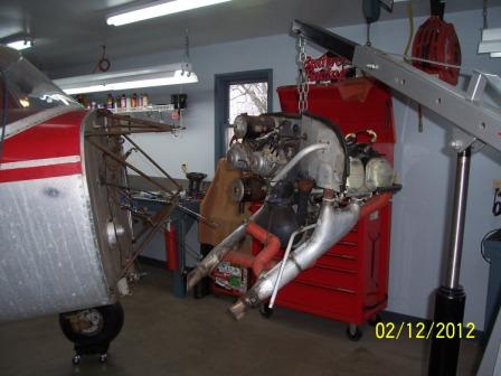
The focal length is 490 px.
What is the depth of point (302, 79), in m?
2.375
